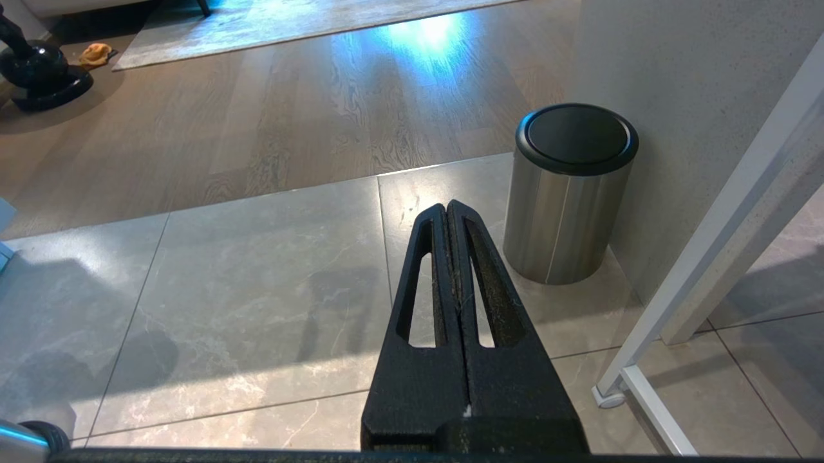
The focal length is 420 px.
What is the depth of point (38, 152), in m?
1.430
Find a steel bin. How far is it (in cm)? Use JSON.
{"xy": [566, 192], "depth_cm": 69.6}
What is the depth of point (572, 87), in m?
0.965
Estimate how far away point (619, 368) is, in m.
0.600
